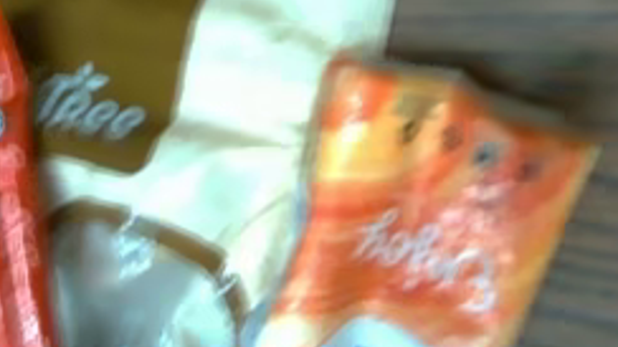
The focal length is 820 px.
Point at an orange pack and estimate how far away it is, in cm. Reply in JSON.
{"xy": [447, 170], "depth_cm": 15.4}
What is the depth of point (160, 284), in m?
0.198
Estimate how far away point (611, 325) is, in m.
0.174
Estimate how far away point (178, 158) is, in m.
0.188
